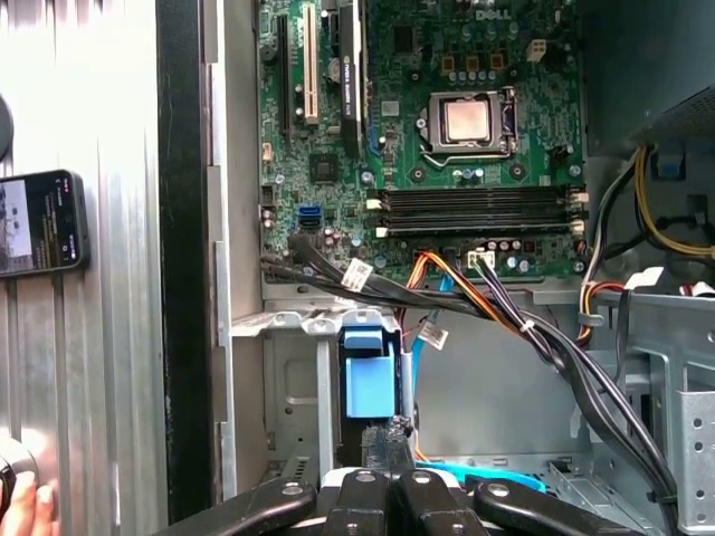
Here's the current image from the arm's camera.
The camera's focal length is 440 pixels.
Q1. In three-dimensional space, how far apart are the phone near (39, 221) and the surface at (57, 140)? (in centimetres) Round it.
A1. About 7 centimeters

Q2. How far away does the phone near (39, 221) sit from the point where this was shot? (in centimetres) Round it.
A2. About 35 centimeters

Q3. Please report the distance between the lens and the surface at (256, 53). (in centimetres) Round it.
A3. About 34 centimeters

Q4. Find the depth of the surface at (106, 98). (in centimetres) Round it.
A4. About 36 centimeters

Q5. Range to the surface at (655, 111)? (in centimetres) Round it.
A5. About 26 centimeters

